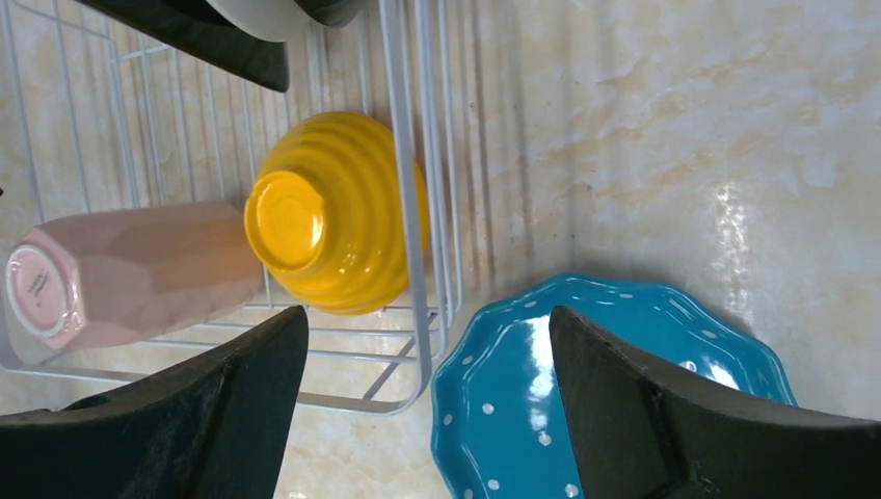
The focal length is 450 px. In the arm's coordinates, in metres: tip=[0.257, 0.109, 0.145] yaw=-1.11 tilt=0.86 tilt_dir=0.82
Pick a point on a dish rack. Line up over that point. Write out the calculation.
Dish rack: pixel (151, 130)
Spot straight below the gripper: (515, 271)
Error right in the image ≈ -0.304 m
Error up in the image ≈ 0.104 m
Image right, in the arm's axes = (cos(yaw), sin(yaw)) = (cos(-1.11), sin(-1.11)) = (0.445, -0.896)
Image up, in the arm's axes = (-sin(yaw), cos(yaw)) = (0.896, 0.445)
Move = error right × image right + error up × image up = -0.304 × (0.445, -0.896) + 0.104 × (0.896, 0.445) = (-0.042, 0.319) m
New position = tip + move = (0.257, 0.109) + (-0.042, 0.319) = (0.215, 0.428) m
Length of the move = √((-0.042)² + 0.319²) = 0.322 m
Lined up to begin with (within 0.02 m)? 0.322 ≥ 0.02, so no
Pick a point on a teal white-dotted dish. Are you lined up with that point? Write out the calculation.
Teal white-dotted dish: pixel (500, 436)
Spot straight below the gripper: (515, 271)
Error right in the image ≈ -0.006 m
Error up in the image ≈ -0.103 m
Image right, in the arm's axes = (cos(yaw), sin(yaw)) = (cos(-1.11), sin(-1.11)) = (0.445, -0.896)
Image up, in the arm's axes = (-sin(yaw), cos(yaw)) = (0.896, 0.445)
Move = error right × image right + error up × image up = -0.006 × (0.445, -0.896) + (-0.103) × (0.896, 0.445) = (-0.095, -0.040) m
New position = tip + move = (0.257, 0.109) + (-0.095, -0.040) = (0.162, 0.069) m
Length of the move = √((-0.095)² + (-0.040)²) = 0.103 m
Lined up (within 0.02 m)? 0.103 ≥ 0.02, so no
